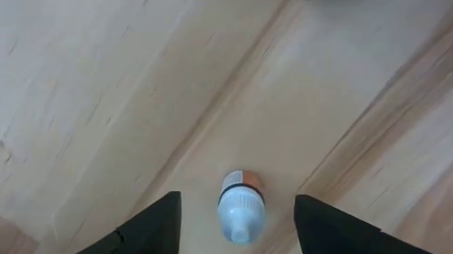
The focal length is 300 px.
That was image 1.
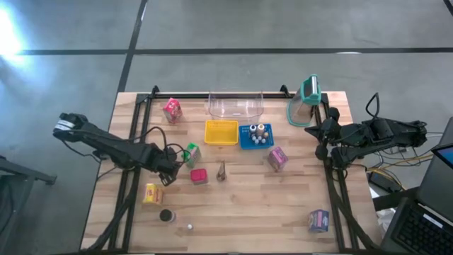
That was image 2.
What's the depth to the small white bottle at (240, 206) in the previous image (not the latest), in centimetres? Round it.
11 centimetres.

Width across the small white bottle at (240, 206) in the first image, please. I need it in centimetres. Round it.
2 centimetres.

